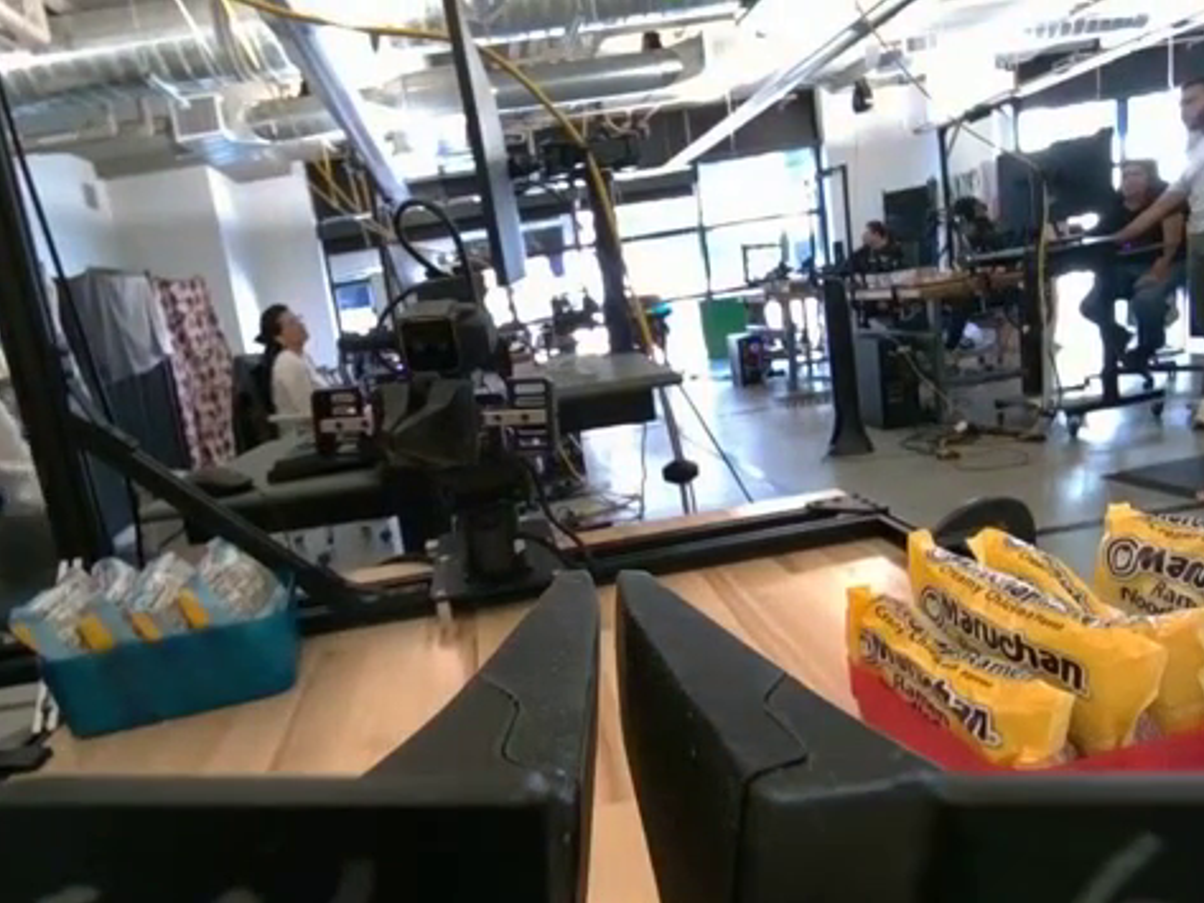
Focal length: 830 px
Q: Tell me how far into the scene the yellow Maruchan packet at 978,695 sits, measured from the camera. [inches] Number only.
A: 13.0
Q: Report the longest visible dimension of the yellow Maruchan packet at 978,695. [inches] Number only.
A: 4.4
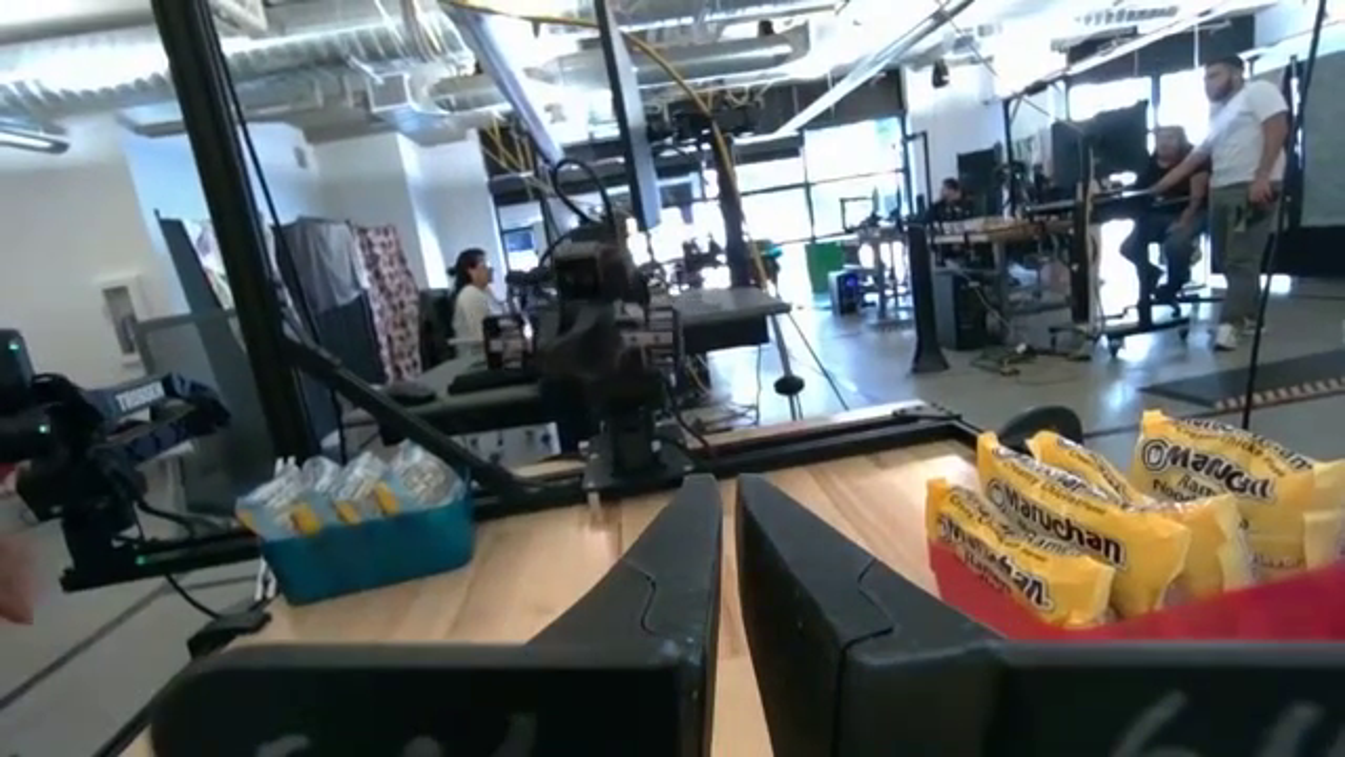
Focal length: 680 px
Q: Tell me how far into the scene the yellow Maruchan packet at 1053,579 sits, measured from the camera. [inches] Number only.
A: 12.5
